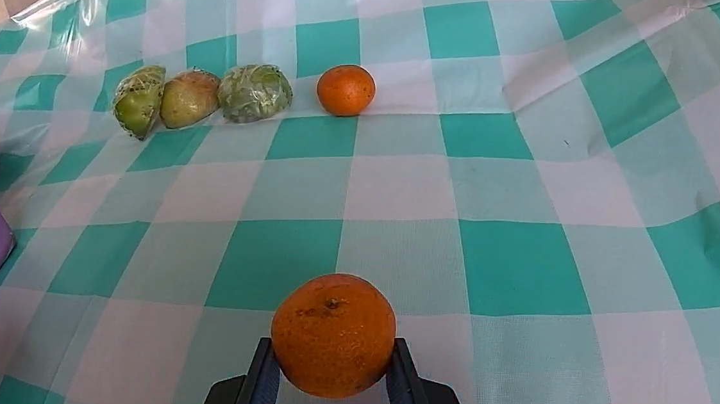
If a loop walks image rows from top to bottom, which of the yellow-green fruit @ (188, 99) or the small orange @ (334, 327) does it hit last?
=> the small orange
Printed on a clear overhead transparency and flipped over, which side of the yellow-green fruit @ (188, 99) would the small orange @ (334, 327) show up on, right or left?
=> left
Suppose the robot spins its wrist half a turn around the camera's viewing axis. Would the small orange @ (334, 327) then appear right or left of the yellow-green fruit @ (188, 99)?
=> left
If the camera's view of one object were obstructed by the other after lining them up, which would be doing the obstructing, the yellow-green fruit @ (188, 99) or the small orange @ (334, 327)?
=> the small orange
